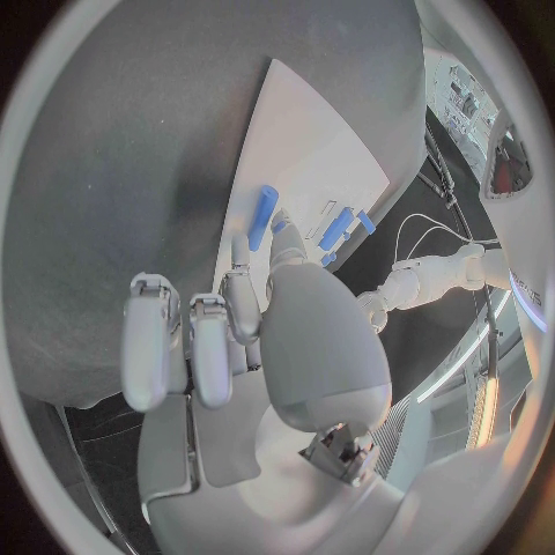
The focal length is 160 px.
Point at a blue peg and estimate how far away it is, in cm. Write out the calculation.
Pixel: (263, 217)
Edges: (253, 251), (271, 187)
Size in pixels = √((271 - 253)² + (251 - 187)²) = 66 px
Real size ≈ 5.1 cm
Depth = focal length · real size / size in pixels = 160 · 5.1 / 66 = 12.4 cm
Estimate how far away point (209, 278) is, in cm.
16.5
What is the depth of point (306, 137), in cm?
9.6
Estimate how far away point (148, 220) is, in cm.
7.6
